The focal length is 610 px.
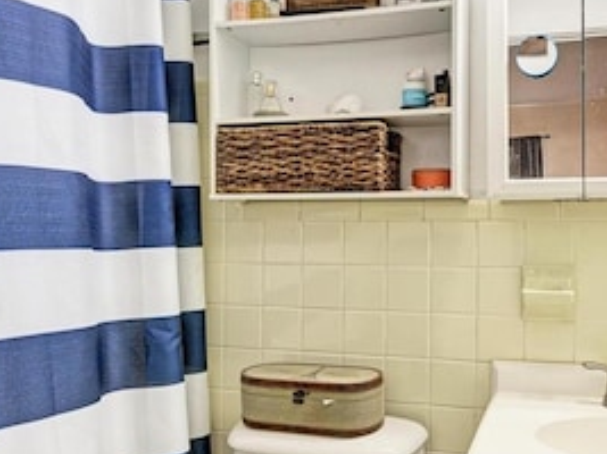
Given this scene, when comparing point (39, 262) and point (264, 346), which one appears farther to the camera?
point (264, 346)

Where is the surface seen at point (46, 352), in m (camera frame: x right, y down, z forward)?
(-0.46, 0.23, 1.24)

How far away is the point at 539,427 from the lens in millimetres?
1097

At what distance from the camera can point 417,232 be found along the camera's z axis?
4.61ft

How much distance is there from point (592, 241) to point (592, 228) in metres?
0.03

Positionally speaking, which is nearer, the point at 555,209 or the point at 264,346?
the point at 555,209

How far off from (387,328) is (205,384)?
479 millimetres

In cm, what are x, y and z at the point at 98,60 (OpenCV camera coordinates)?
(-42, -36, 141)

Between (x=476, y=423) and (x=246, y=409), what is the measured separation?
0.52 meters

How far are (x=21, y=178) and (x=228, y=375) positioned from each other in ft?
2.28

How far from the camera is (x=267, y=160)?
1.39 metres

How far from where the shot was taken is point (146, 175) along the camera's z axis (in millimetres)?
1448

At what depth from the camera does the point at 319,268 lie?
4.95 ft

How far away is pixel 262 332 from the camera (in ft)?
5.16

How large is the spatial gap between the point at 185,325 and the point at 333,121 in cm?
63

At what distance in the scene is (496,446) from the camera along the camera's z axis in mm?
1007

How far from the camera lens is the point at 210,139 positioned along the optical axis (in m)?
1.53

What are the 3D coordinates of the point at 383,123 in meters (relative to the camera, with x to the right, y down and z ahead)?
(0.18, -0.22, 1.31)

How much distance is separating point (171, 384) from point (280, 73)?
0.79 metres

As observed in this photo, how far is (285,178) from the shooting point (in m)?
1.37

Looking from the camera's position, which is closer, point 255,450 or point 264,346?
point 255,450
